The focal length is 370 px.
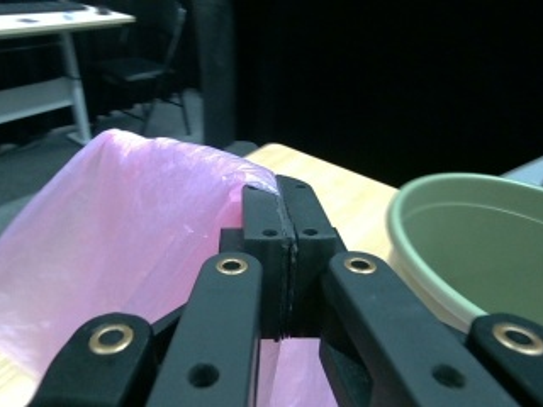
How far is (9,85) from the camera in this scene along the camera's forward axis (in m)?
1.79

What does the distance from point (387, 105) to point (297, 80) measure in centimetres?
38.9

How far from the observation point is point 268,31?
60.03 inches

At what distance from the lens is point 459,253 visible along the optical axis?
401 mm

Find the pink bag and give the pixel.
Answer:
(131,221)

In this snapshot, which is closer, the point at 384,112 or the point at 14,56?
the point at 384,112

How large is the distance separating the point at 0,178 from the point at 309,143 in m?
1.54

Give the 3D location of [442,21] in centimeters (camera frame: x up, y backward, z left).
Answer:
(56.1, -116.5, -52.1)

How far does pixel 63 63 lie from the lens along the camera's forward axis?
1954mm

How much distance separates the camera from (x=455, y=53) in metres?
1.18

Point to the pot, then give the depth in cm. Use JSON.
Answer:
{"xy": [511, 246], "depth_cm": 38.6}

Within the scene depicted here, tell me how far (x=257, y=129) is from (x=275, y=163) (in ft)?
3.46

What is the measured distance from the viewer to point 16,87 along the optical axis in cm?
182.0

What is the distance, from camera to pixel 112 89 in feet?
7.72

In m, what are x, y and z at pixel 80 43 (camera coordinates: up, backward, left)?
(0.941, -2.071, 1.120)

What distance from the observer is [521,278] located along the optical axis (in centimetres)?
38.7

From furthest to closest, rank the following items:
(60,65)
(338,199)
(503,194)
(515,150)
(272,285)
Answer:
(60,65) → (515,150) → (338,199) → (503,194) → (272,285)

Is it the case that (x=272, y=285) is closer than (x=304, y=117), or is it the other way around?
(x=272, y=285)

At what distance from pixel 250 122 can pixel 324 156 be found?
0.43 m
